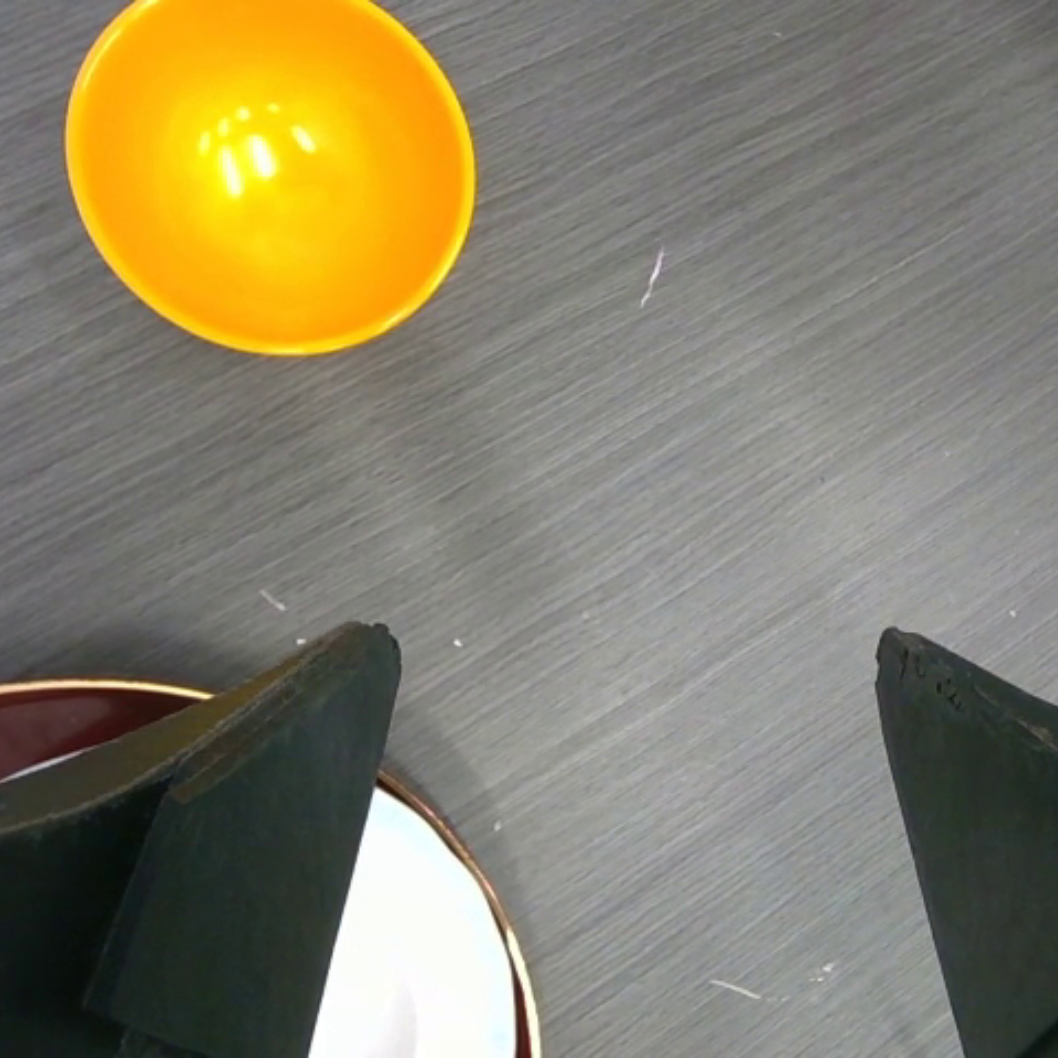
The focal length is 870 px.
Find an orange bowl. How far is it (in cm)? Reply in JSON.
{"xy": [270, 153], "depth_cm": 28.4}
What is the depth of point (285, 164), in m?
0.286
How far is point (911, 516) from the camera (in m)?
0.370
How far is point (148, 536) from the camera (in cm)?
29.8
